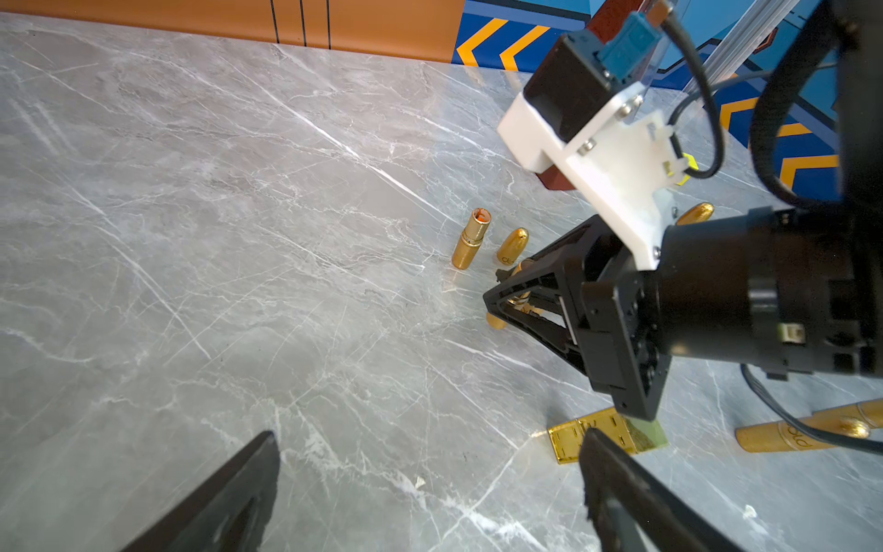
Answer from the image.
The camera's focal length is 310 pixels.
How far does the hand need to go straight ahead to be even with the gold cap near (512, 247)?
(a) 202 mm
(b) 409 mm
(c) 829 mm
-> (a)
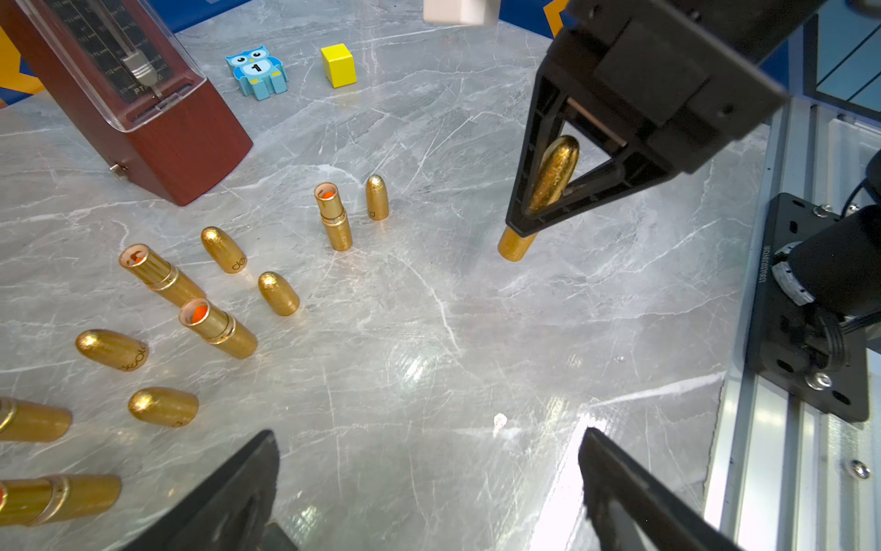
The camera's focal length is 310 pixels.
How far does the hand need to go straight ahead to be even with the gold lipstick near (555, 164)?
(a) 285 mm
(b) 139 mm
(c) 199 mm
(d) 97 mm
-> (d)
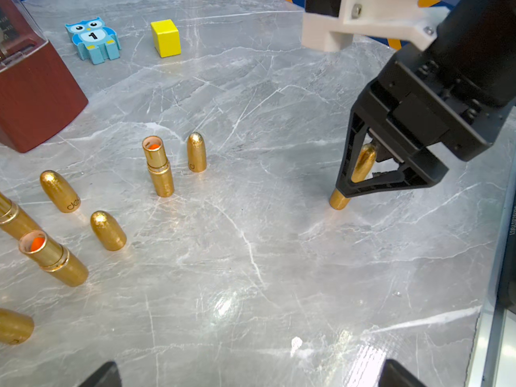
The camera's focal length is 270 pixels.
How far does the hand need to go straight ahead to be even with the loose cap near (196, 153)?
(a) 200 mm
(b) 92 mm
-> (a)
